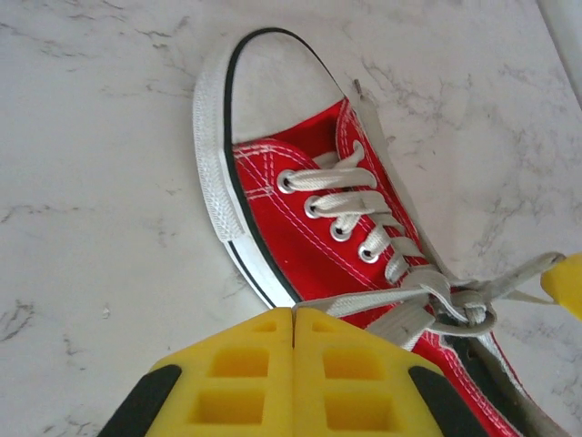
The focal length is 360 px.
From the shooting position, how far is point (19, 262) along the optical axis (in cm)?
12.4

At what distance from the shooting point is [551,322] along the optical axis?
305 mm

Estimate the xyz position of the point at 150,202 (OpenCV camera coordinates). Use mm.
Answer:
(-60, -6, 153)

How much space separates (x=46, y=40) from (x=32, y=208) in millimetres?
73

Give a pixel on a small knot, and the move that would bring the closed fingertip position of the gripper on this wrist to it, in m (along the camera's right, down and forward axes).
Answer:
(462, 309), offset (0.061, 0.004, 0.033)

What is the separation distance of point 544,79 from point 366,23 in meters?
0.309

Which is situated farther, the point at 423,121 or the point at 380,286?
the point at 423,121

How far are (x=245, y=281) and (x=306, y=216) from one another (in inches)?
1.73

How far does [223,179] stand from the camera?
0.144 m

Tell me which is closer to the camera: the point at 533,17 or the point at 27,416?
the point at 27,416

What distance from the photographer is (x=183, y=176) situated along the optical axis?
6.45 inches

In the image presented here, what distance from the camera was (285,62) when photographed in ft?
0.500

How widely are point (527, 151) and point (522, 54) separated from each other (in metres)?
0.144

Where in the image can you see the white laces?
(350, 205)

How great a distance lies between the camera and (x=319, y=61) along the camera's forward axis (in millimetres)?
170

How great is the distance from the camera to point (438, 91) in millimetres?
300

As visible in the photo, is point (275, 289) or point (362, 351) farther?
point (275, 289)

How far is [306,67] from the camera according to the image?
0.519 ft

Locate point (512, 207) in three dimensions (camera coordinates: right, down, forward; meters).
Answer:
(0.201, -0.009, 0.319)
